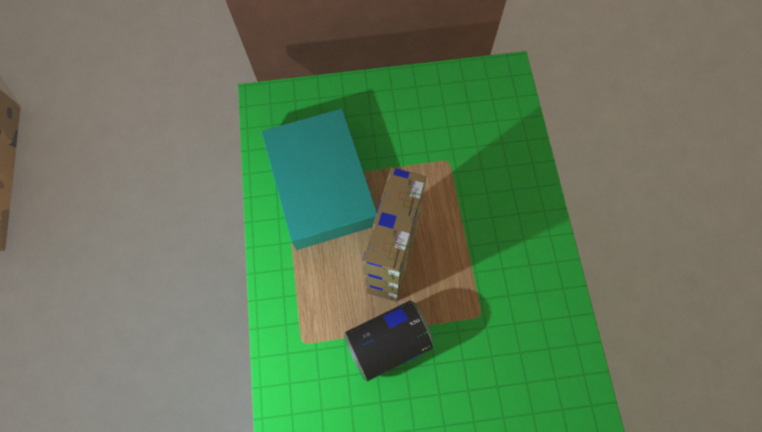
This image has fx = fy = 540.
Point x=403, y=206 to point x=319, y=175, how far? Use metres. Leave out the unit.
0.217
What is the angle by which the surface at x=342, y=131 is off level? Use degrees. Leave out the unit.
0
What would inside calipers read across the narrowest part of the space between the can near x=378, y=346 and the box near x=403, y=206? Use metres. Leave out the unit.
0.012
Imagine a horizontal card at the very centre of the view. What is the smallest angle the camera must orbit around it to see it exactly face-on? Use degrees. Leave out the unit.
19
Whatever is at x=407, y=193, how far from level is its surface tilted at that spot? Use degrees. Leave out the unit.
0
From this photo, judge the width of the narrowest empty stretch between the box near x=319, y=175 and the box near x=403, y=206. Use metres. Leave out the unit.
0.014
